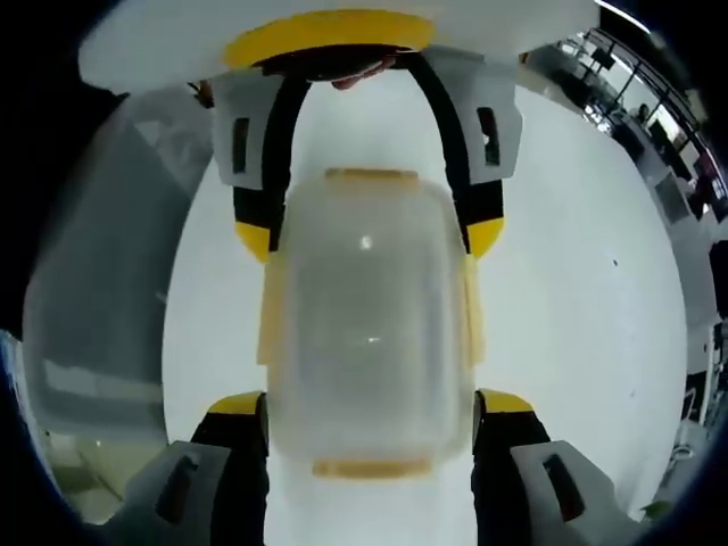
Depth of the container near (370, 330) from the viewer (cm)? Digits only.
16.7
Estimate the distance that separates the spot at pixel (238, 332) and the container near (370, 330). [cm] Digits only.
11.5
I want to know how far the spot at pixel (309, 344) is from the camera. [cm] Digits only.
16.3
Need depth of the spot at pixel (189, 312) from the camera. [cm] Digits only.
18.7
